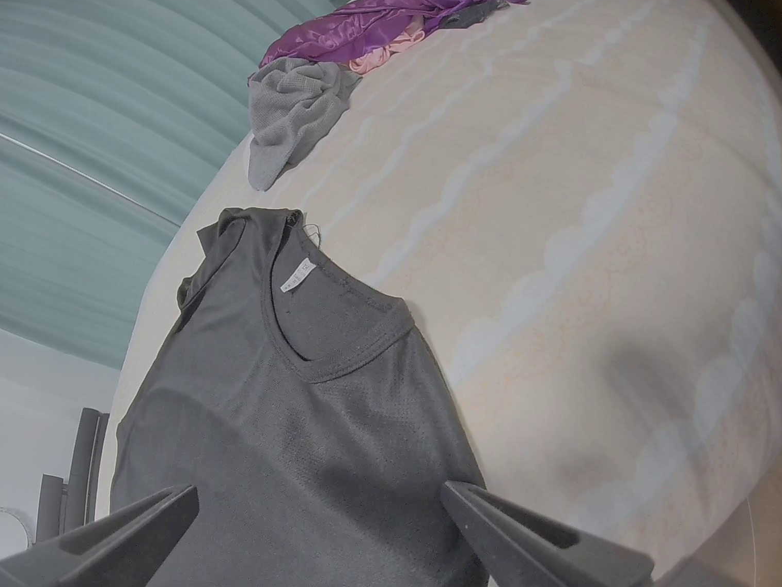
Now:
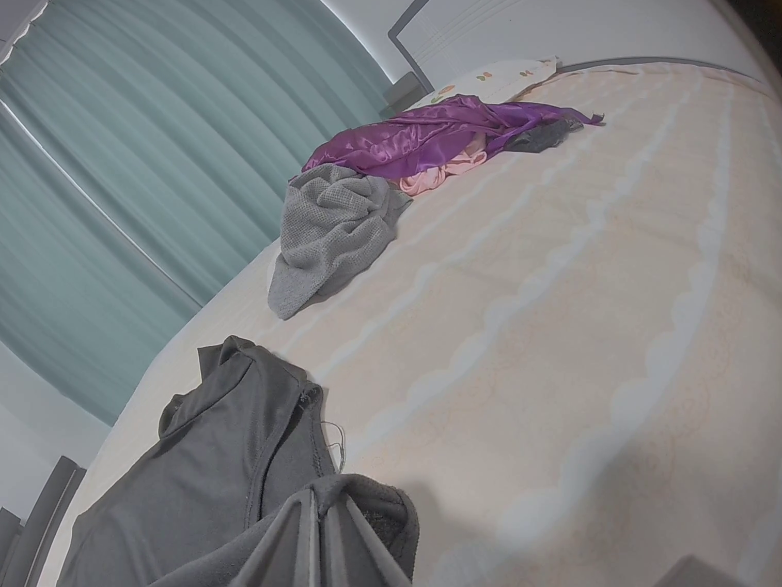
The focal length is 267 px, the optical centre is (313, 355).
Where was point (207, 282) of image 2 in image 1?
[180, 201]
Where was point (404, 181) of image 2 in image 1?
[353, 63]
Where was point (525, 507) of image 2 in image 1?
[423, 215]
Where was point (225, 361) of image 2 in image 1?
[223, 232]
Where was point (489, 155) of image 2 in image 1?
[426, 33]
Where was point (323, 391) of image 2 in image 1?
[302, 214]
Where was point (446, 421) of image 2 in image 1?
[378, 196]
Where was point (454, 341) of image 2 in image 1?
[384, 156]
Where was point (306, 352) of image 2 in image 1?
[287, 201]
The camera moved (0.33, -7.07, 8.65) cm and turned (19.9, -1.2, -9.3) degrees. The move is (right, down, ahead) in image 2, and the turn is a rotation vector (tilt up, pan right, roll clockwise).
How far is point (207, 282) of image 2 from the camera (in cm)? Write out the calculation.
Match in image 1: (180, 201)
Lens distortion: too large to triangulate
Depth by eye: about 154.8 cm
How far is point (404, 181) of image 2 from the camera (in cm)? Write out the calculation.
Match in image 1: (353, 63)
Lens distortion: too large to triangulate
Depth by eye: about 33.9 cm
